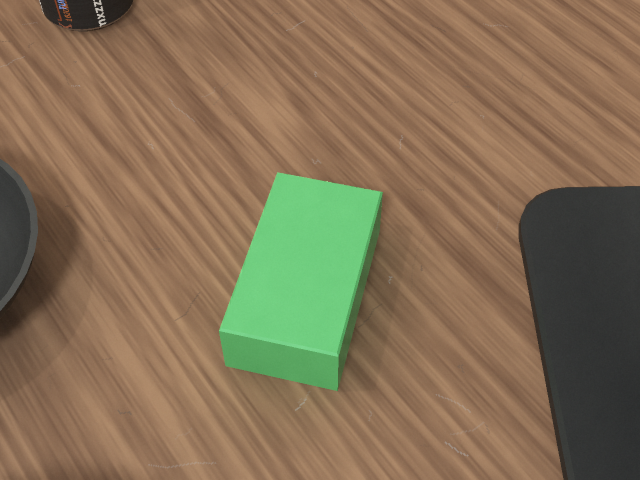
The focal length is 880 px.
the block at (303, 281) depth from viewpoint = 361 mm
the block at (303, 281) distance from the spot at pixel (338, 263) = 17 mm
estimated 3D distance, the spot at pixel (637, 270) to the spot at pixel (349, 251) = 129 mm
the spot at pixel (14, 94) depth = 470 mm
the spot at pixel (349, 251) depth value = 370 mm
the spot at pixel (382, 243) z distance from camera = 410 mm
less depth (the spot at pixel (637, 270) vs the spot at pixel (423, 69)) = the spot at pixel (637, 270)
